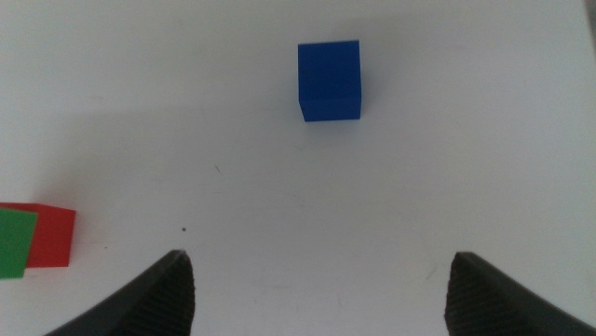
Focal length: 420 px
[request] What is the remaining forward travel for the fingers to reach the blue cube located at x=330, y=94? Reply in plain English.
[reply] In the gripper's forward direction, the gap from the tips to the blue cube located at x=330, y=94 measures 22.6cm.
[request] Estimate the camera's range to the green cube located at x=17, y=220. Reply in plain English.
[reply] Looking through the camera, the green cube located at x=17, y=220 is about 32.5cm away.
[request] Align with the green cube located at x=17, y=220: left or right? Reply in plain English.
[reply] To line up with the green cube located at x=17, y=220, the gripper must shift left.
[request] How far apart sideways are the gripper tips and the blue cube located at x=330, y=94, and in what direction? Reply in plain English.
[reply] The arm's lateral step to align the jaws with the blue cube located at x=330, y=94 is 1.7cm right.
